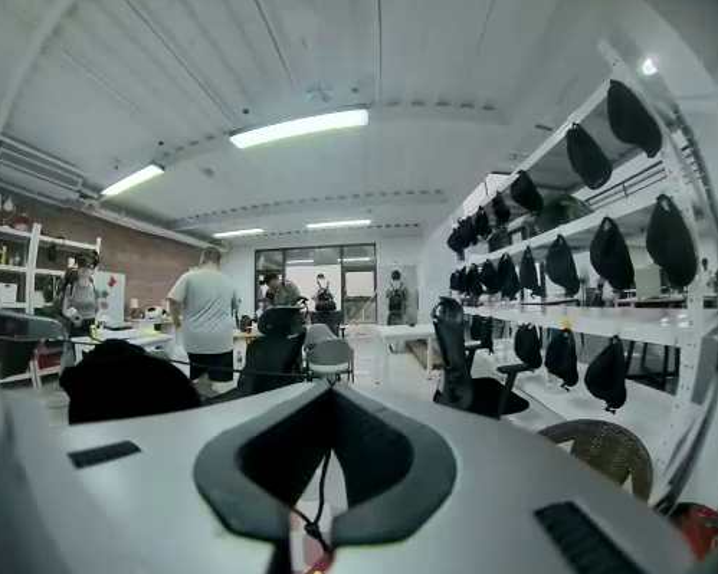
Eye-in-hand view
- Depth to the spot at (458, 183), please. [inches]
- It's about 120.7 inches away.
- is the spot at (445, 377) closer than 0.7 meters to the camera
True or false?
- false
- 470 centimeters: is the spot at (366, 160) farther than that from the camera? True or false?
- false
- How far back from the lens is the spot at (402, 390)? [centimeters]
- The depth is 252.1 centimeters.
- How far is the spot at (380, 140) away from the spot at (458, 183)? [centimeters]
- Somewhere around 158.7 centimeters.
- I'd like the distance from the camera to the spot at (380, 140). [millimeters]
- It's about 2157 millimeters away.
